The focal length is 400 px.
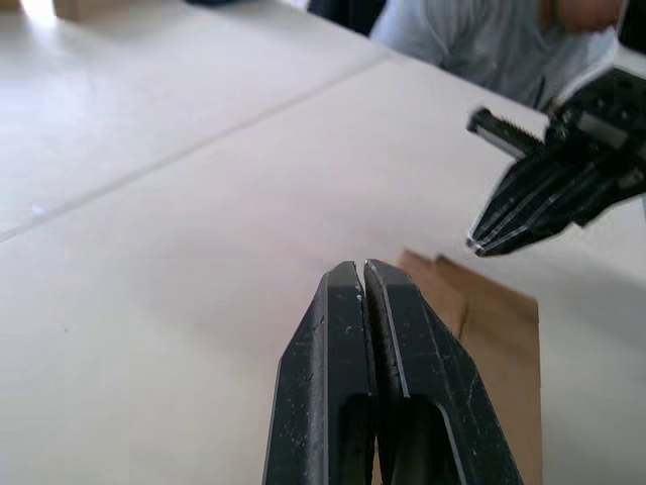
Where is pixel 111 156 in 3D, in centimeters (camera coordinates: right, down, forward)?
(-14.5, -5.8, 27.6)

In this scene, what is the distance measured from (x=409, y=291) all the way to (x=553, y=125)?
14.9 centimetres

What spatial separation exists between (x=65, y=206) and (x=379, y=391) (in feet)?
0.792

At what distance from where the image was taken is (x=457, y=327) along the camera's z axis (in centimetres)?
15.3

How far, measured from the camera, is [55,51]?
348 mm

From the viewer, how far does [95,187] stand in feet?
0.830

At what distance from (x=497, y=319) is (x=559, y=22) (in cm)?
91.5

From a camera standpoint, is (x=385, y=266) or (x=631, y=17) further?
(x=631, y=17)

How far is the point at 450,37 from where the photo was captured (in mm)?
756

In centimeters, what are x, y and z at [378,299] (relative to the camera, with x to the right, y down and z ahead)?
(1.1, 1.1, 7.5)

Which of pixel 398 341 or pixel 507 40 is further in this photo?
pixel 507 40

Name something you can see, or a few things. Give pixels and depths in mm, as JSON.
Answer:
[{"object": "box", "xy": [500, 334], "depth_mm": 158}]

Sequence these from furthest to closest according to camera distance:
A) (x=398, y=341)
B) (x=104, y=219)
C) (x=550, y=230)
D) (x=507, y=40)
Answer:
1. (x=507, y=40)
2. (x=104, y=219)
3. (x=550, y=230)
4. (x=398, y=341)

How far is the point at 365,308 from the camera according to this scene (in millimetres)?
74

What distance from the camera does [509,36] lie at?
80.3 centimetres

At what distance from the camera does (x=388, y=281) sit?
0.255 ft

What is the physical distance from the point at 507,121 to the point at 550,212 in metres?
0.084

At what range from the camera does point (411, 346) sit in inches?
2.49
